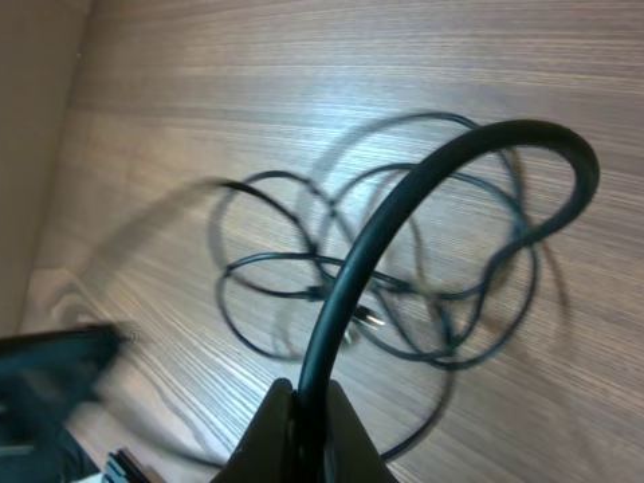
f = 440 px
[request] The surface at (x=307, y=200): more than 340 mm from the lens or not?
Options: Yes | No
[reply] Yes
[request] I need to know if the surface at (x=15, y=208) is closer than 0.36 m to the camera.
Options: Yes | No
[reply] No
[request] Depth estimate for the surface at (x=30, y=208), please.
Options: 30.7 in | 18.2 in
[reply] 30.7 in
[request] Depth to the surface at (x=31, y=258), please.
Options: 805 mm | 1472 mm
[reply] 805 mm
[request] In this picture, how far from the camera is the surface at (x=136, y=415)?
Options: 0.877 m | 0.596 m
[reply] 0.596 m
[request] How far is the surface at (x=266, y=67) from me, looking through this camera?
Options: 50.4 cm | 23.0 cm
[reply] 50.4 cm
